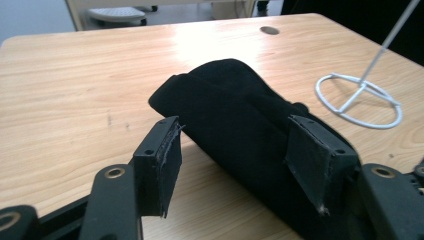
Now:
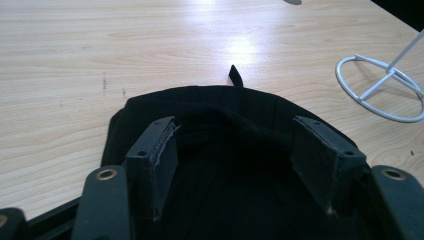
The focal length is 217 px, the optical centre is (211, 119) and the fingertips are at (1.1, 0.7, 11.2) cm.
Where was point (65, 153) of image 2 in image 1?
[79, 184]
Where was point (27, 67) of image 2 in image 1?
[40, 112]
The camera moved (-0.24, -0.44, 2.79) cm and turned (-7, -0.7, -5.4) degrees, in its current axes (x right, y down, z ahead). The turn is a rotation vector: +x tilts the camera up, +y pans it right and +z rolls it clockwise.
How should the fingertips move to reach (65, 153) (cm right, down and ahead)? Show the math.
Match in image 1: (79, 184)
Lens distortion: small
With the camera's turn undone = (79, 184) rotated by (7, 0.7, 5.4) degrees = (82, 144)
Disparity in x = 82 - 65 = 17 px
Pixels from centre = 82 - 211 = -129 px
Depth = (focal length * move right - pixels from centre * move ahead) / disparity = (217 * (-0.24) - (-129) * 2.79) / 17 = (-52.08 - (-359.91)) / 17 = 307.83 / 17 = 18.1 cm
Right of the camera = (x - centre x) * depth / focal length = (65 - 211) * 18.1 / 217 = -12.2 cm
Down from the camera = (y - centre y) * depth / focal length = (153 - 119) * 18.1 / 217 = 2.8 cm
Offset = (right, down, depth) - fingertips = (-12.2, 2.8, 18.1) - (1.1, 0.7, 11.2) = (-13.3, 2.1, 6.9) cm
Between the fingers? no
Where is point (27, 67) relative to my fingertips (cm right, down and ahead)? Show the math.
Match in image 1: (40, 112)
Lens distortion: small
With the camera's turn undone = (40, 112) rotated by (7, 0.7, 5.4) degrees = (44, 69)
Disparity in x = 44 - 27 = 17 px
Pixels from centre = 44 - 211 = -167 px
Depth = (focal length * move right - pixels from centre * move ahead) / disparity = (217 * (-0.24) - (-167) * 2.79) / 17 = (-52.08 - (-465.93)) / 17 = 413.85 / 17 = 24.3 cm
Right of the camera: about -20.8 cm
Down from the camera: about -5.9 cm
Offset = (right, down, depth) - fingertips = (-20.8, -5.9, 24.3) - (1.1, 0.7, 11.2) = (-21.9, -6.6, 13.1) cm
Between the fingers? no
